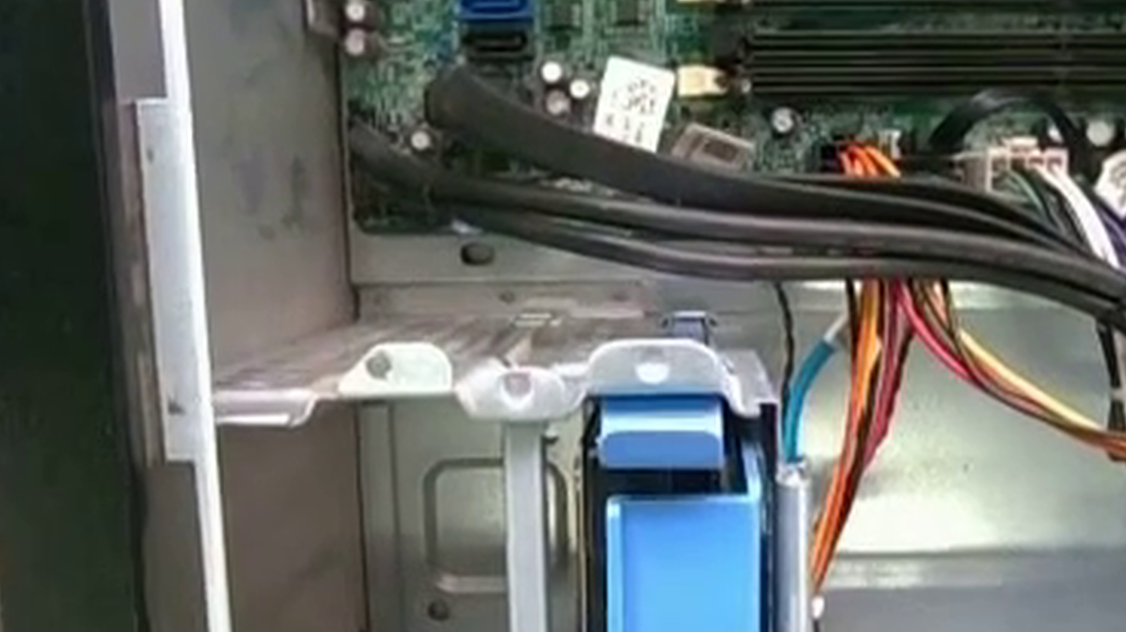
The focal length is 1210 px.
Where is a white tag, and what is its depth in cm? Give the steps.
Location: (633, 99)
Endpoints: (620, 142), (643, 66)
Size in pixels = √((643 − 620)² + (142 − 66)²) = 79 px
Actual size ≈ 1.4 cm
Distance = focal length × actual size ÷ size in pixels = 1210 × 1.4 ÷ 79 = 21.4 cm
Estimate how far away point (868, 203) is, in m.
0.232
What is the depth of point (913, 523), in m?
0.328
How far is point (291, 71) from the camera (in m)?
0.259
